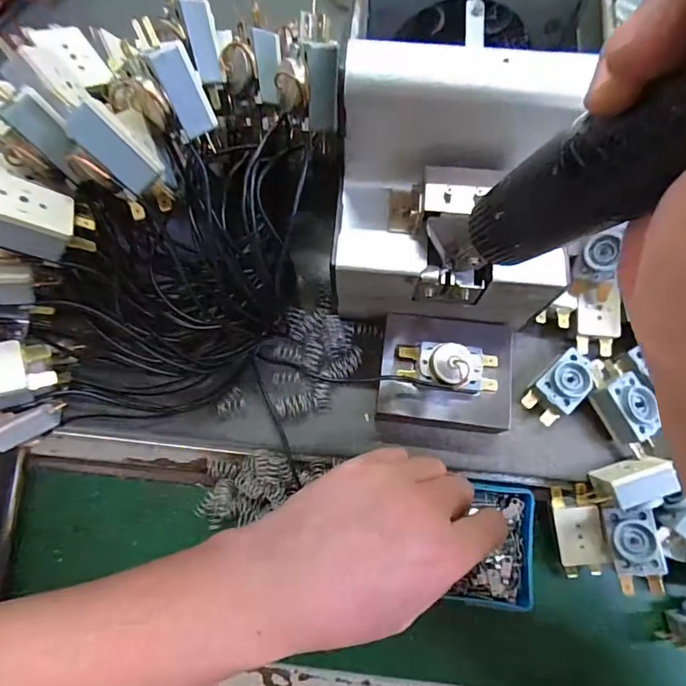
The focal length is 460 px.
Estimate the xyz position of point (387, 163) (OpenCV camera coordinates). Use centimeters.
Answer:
(2.6, -10.4, 26.5)

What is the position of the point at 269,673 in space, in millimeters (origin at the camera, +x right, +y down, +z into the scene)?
(-45, 205, 284)

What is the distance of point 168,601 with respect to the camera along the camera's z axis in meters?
0.185

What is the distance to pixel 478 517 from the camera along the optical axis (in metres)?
0.228

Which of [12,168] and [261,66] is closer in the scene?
[12,168]

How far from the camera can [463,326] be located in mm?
295

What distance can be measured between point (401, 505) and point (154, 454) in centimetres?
19.2

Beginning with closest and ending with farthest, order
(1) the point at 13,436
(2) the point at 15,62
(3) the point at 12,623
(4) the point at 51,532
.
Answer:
1. (3) the point at 12,623
2. (2) the point at 15,62
3. (1) the point at 13,436
4. (4) the point at 51,532

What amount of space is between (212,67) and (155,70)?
5.0 cm

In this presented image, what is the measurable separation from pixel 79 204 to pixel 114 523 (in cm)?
21.9

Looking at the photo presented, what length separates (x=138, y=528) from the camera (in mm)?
319

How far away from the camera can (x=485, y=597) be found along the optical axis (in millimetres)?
282

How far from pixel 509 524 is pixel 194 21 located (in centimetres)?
34.3

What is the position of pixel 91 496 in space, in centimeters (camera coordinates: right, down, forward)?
(-17.7, 10.8, 32.3)

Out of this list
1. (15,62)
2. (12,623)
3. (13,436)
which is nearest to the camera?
(12,623)

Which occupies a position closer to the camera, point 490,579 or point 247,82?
point 247,82

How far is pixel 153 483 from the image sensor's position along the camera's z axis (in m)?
0.325

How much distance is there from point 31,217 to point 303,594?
195 mm

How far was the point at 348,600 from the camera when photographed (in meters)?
0.194

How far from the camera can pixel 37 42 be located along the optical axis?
243 millimetres

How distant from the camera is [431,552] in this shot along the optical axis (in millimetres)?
207

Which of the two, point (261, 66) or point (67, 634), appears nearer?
point (67, 634)

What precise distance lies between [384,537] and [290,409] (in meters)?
0.113
